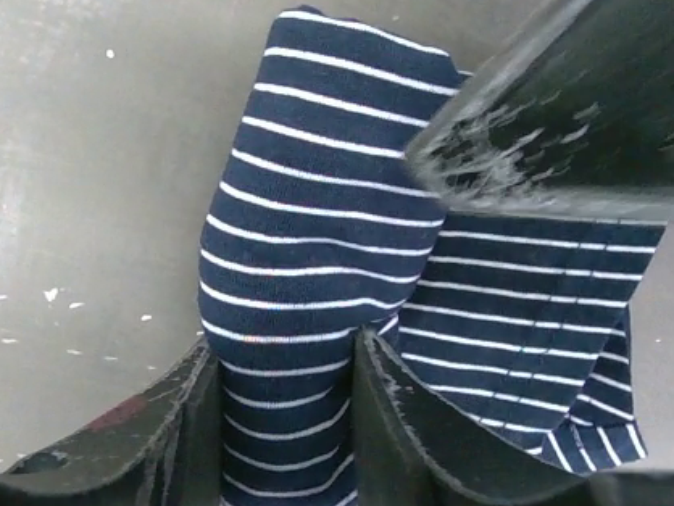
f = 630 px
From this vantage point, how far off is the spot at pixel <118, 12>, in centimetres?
12.8
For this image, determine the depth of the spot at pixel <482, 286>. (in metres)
0.150
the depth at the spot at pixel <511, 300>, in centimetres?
15.1
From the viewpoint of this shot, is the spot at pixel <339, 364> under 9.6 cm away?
no
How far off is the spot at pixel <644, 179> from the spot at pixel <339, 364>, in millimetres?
66
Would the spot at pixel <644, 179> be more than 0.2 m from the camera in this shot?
no
